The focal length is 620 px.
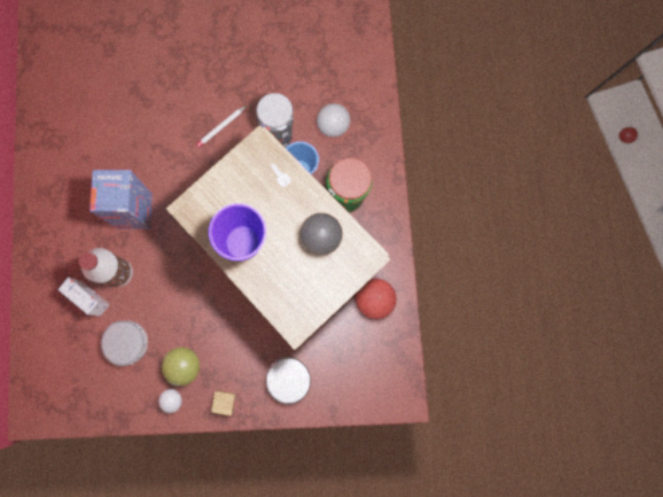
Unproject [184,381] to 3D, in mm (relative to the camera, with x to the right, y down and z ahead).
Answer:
(-271, 245, 1134)

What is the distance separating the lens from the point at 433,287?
2086 millimetres

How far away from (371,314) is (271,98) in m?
0.440

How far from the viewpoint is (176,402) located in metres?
1.145

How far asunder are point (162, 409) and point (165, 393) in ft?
0.097

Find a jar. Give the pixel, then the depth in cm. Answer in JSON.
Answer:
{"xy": [348, 184], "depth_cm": 113.0}

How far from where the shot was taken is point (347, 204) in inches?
45.71

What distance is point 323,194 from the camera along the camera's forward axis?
99.3 centimetres

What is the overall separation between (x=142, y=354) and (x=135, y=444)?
91.7 cm

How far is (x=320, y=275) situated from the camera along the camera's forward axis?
0.974 meters

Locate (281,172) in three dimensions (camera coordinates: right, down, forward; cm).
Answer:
(-7.9, -12.3, 99.3)

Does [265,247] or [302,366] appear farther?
[302,366]

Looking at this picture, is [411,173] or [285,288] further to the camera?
[411,173]

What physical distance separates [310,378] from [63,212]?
1.960 ft

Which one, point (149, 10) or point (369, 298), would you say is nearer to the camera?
point (369, 298)

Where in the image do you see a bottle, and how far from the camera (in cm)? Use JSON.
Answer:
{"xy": [106, 268], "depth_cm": 105.8}

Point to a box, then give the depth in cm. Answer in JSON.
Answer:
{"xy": [83, 296], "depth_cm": 111.5}

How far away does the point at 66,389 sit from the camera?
116.8cm

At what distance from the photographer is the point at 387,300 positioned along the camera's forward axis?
117.0cm

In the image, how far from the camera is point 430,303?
2.077 meters
